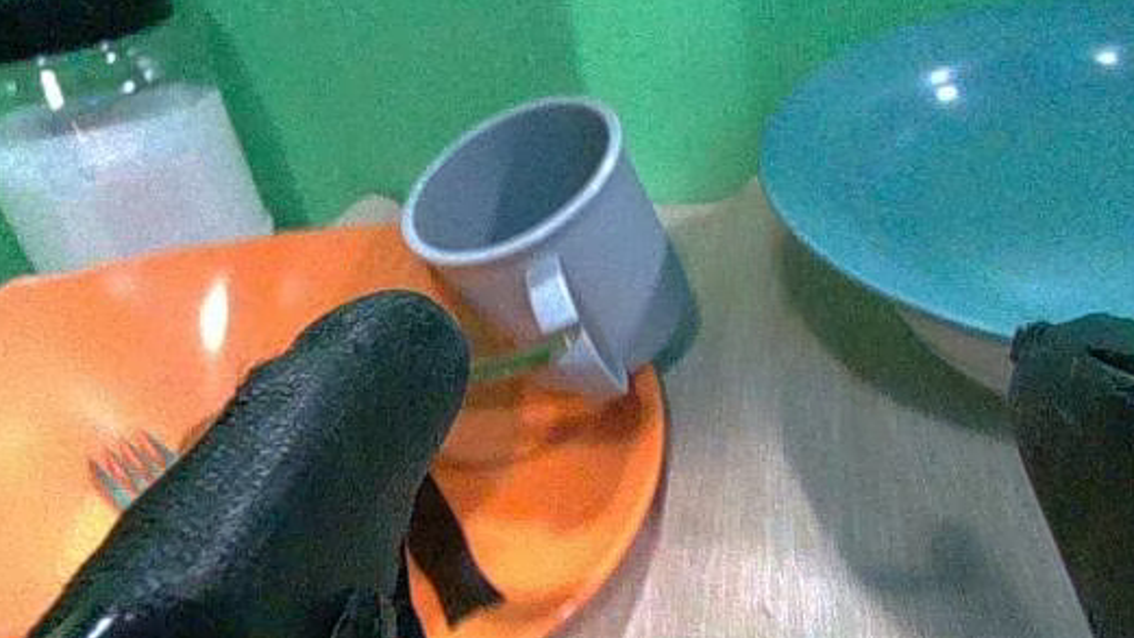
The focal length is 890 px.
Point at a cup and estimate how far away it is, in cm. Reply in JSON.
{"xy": [593, 258], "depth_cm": 26.5}
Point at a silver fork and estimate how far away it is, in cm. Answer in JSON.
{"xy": [133, 464], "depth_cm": 29.7}
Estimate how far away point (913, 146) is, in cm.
31.8
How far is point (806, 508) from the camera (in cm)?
26.6
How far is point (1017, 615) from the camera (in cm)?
22.8
